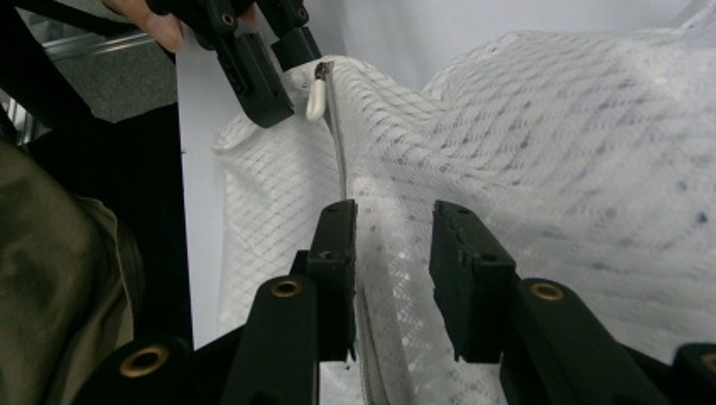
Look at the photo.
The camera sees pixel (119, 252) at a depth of 31 centimeters.
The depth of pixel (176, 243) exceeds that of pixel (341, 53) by 9 centimeters.
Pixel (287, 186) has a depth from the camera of 19 centimeters.
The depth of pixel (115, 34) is 115 centimeters.
